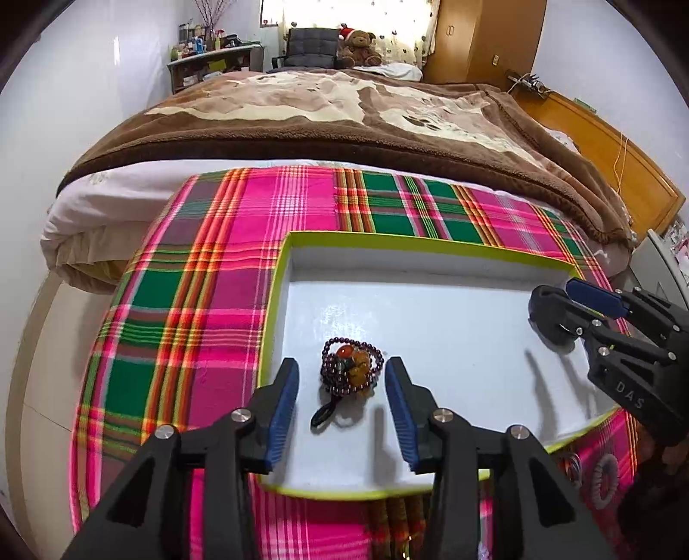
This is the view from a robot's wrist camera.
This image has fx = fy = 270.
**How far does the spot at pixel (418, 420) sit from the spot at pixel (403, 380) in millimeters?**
23 millimeters

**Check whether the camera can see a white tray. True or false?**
True

